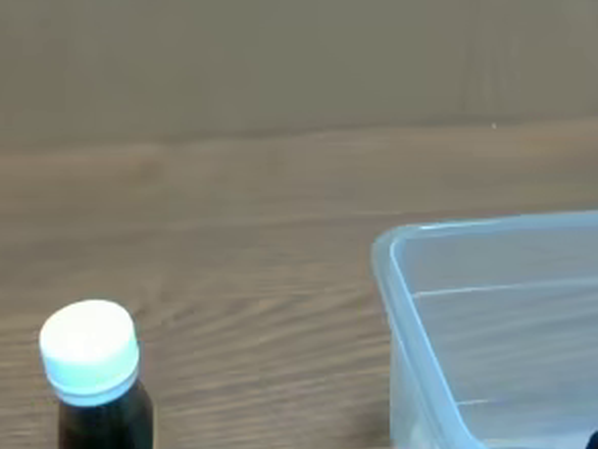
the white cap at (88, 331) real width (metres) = 0.028
